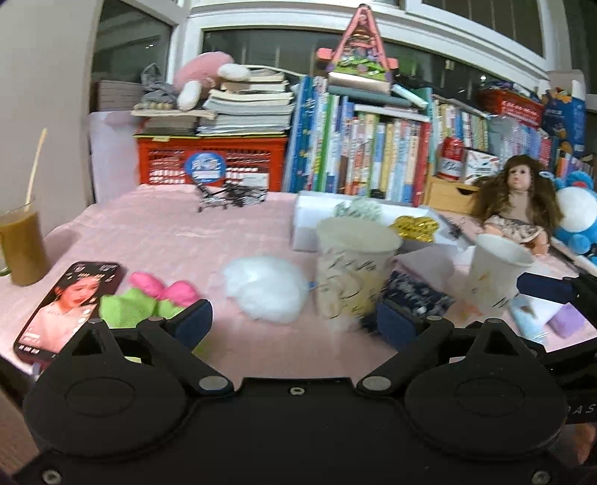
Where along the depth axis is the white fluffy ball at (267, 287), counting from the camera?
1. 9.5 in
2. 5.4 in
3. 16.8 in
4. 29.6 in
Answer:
1
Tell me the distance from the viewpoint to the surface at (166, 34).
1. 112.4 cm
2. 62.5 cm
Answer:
2
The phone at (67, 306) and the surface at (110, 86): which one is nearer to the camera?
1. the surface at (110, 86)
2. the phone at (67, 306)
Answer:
2
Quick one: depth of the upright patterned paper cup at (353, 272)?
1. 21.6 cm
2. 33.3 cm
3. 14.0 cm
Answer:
1
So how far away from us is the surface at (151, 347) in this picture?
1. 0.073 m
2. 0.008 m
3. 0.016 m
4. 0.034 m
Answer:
1
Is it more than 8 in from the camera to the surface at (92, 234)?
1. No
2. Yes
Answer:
2
